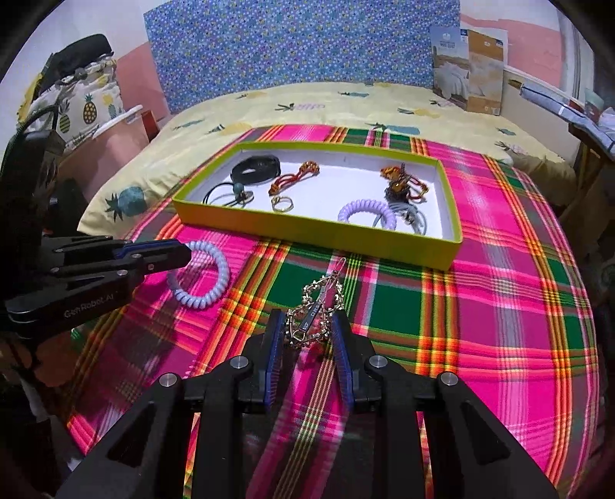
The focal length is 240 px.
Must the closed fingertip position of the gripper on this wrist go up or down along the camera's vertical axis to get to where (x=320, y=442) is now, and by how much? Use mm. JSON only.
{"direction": "down", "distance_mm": 69}

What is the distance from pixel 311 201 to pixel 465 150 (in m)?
0.330

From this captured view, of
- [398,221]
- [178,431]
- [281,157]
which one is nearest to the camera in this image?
[178,431]

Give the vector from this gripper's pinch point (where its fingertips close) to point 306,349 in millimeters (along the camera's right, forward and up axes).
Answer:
(-1, 16, -23)

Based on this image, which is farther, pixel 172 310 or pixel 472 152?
pixel 472 152

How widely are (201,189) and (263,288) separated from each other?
16.9cm

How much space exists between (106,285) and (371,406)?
0.436 ft

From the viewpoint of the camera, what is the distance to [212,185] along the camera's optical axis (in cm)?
28.4

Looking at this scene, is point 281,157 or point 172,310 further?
point 281,157

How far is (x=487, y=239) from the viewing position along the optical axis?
192mm

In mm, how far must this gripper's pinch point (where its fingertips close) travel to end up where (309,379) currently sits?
39

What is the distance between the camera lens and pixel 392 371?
0.073 m

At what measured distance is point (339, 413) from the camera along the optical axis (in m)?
0.116

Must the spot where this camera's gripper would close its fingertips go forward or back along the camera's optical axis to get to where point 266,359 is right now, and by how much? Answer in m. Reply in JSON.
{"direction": "back", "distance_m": 0.049}

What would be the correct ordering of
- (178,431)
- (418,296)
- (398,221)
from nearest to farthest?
(178,431)
(418,296)
(398,221)

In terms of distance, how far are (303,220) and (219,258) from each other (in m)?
0.075

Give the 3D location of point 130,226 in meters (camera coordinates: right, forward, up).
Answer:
(-0.522, 0.556, 0.093)

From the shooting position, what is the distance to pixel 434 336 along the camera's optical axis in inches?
5.53

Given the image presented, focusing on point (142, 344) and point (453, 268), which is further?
point (453, 268)

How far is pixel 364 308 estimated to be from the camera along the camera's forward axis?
0.532 feet

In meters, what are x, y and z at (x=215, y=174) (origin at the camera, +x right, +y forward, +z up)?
(-0.120, 0.284, 0.111)

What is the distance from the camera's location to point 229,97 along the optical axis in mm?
1068

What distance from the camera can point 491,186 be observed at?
10.04 inches

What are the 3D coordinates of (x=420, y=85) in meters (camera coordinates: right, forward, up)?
(0.757, 1.122, 1.140)

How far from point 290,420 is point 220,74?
5.169ft

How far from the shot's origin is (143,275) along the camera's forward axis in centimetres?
13.0

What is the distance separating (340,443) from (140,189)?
690 mm
